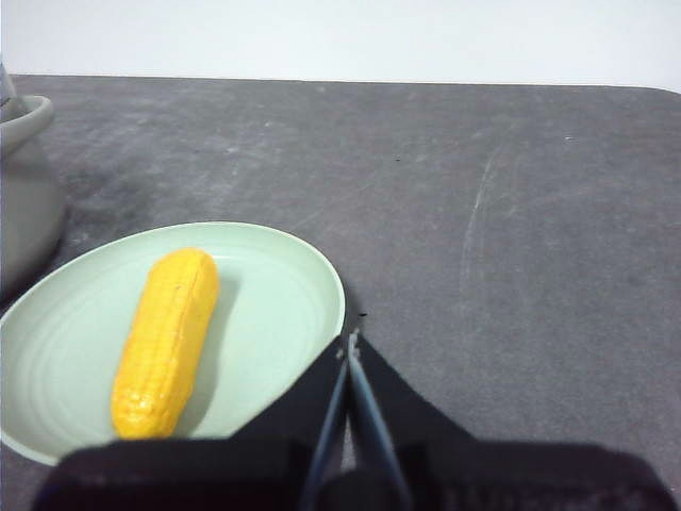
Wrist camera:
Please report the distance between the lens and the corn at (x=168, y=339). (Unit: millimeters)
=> Around 248 mm.
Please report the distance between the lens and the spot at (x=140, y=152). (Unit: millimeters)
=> Around 542 mm.
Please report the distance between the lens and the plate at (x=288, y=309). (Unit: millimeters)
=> Around 314 mm.
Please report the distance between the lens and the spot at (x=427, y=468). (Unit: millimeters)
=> Around 57 mm.
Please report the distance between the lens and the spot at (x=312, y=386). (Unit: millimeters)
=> Around 97 mm.
